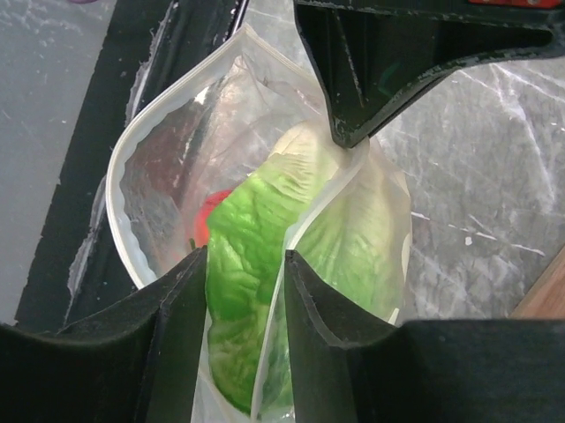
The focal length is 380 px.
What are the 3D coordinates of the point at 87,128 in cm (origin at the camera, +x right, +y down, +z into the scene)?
(-19.1, -8.2, 36.2)

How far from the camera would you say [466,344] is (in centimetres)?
3.3

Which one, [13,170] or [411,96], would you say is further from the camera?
[13,170]

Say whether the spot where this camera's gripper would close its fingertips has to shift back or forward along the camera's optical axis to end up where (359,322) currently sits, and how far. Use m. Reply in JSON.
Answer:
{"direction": "back", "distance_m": 0.069}

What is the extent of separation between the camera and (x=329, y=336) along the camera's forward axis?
68 millimetres

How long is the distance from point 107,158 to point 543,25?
1.160ft

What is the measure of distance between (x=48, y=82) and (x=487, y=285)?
455 millimetres

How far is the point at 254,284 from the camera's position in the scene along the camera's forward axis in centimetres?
15.8

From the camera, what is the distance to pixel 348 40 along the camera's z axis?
154mm

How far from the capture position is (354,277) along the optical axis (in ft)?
0.648

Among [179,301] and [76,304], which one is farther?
[76,304]

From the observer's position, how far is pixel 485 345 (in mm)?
33

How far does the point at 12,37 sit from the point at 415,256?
1.482 feet

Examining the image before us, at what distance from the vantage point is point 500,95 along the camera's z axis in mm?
347

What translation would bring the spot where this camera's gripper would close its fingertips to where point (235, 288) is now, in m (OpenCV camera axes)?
(-0.005, 0.014, 0.007)

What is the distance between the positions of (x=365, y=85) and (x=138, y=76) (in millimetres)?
273

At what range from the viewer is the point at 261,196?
0.180 meters

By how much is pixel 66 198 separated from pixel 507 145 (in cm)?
40.9

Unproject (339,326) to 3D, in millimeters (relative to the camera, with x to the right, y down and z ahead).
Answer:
(11, 23, 76)

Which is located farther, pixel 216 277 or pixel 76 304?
pixel 76 304

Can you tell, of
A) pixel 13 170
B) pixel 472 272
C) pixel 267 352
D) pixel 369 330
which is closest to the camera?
pixel 369 330

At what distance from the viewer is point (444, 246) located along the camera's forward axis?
1.123 ft

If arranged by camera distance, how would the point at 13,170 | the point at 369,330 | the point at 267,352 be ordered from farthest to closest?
the point at 13,170, the point at 267,352, the point at 369,330

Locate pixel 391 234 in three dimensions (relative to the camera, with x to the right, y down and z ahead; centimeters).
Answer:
(6.0, 1.3, 21.8)

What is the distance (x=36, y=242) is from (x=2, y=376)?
389 mm

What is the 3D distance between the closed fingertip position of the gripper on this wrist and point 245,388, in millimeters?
53

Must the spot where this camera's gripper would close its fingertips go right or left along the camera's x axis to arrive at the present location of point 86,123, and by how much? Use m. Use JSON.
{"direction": "left", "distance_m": 0.177}
